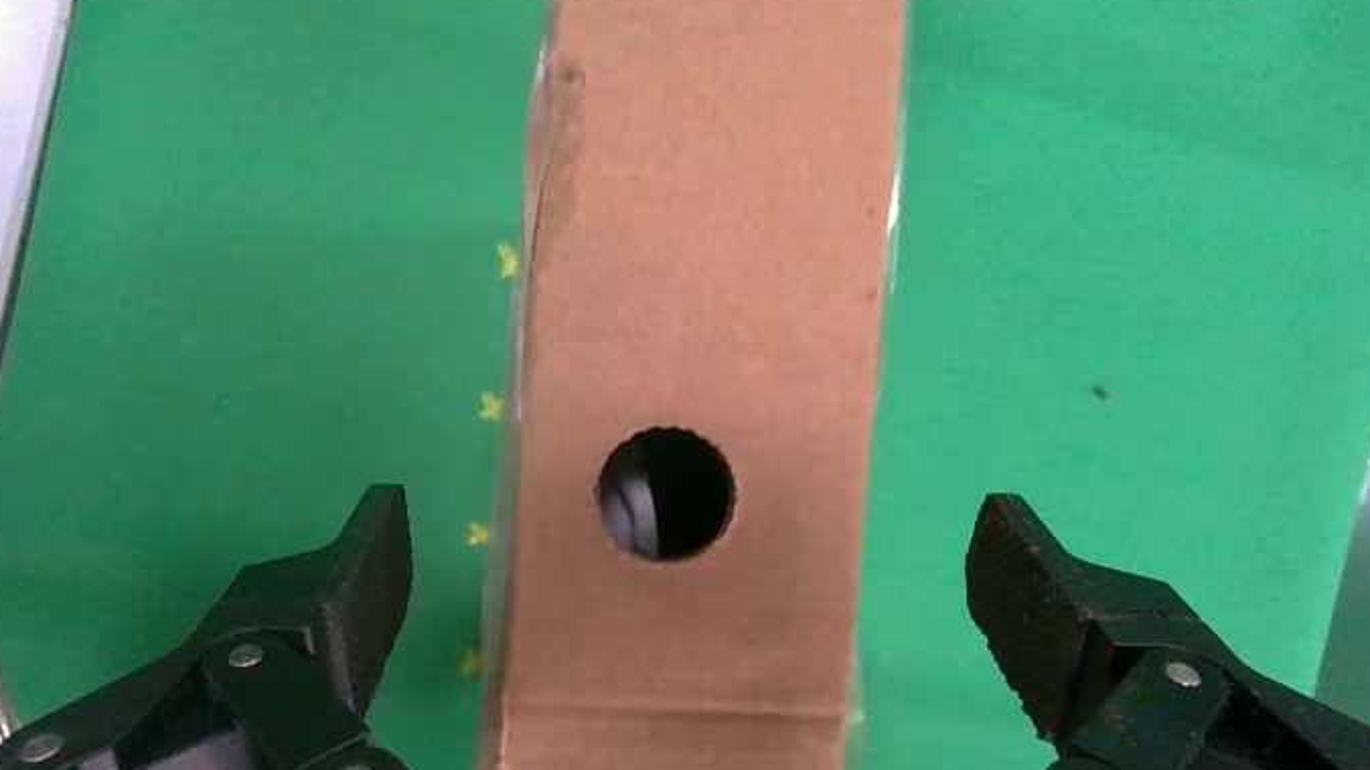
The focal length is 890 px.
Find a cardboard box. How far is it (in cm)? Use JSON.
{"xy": [594, 700], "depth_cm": 13.0}
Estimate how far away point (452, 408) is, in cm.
38.4
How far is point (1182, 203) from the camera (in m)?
0.42
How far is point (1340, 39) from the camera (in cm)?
42.4
